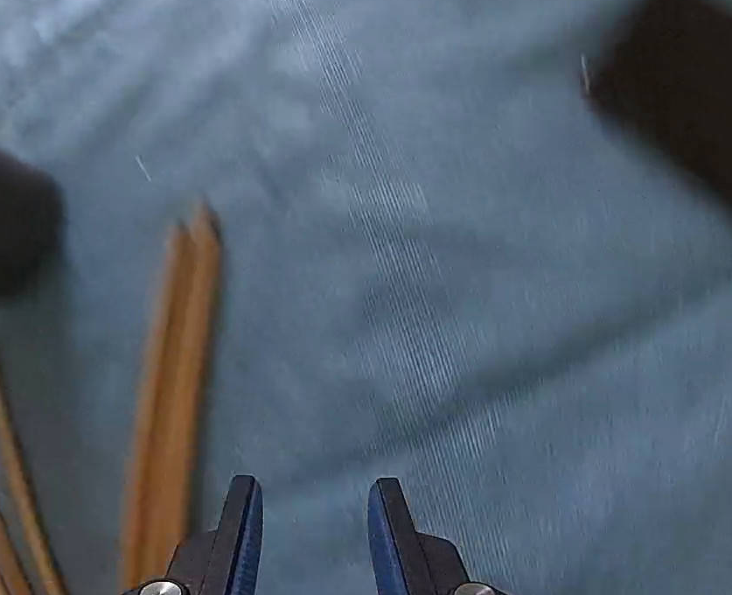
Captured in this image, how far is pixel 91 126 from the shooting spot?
0.241 metres

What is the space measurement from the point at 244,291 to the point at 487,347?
87 mm

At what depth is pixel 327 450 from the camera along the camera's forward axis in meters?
0.165

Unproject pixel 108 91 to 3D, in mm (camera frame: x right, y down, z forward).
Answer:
(-131, -112, 244)

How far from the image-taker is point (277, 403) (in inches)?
6.84

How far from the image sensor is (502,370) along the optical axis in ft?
0.507

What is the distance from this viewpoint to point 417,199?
17.6cm

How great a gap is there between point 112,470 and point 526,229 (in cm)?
17.7

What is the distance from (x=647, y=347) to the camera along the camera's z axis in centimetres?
14.2

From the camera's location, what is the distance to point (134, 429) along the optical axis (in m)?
0.189

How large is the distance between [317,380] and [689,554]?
0.130 metres

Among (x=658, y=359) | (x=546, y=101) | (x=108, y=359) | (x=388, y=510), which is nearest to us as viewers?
(x=388, y=510)

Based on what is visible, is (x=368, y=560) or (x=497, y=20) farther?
(x=497, y=20)

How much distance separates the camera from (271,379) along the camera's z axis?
177 mm

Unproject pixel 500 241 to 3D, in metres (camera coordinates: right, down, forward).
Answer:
(0.042, -0.018, 0.164)

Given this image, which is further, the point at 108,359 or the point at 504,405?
the point at 108,359

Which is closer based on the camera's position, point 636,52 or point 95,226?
point 636,52

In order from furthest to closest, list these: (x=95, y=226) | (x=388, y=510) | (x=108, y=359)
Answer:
(x=95, y=226) > (x=108, y=359) > (x=388, y=510)

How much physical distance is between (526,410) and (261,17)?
19.9cm

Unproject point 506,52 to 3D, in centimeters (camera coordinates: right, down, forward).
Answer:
(5.3, -9.0, 17.9)

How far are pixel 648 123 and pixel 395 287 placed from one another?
0.101m

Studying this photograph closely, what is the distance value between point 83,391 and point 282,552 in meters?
0.111

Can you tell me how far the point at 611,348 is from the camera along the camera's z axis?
14.6 centimetres
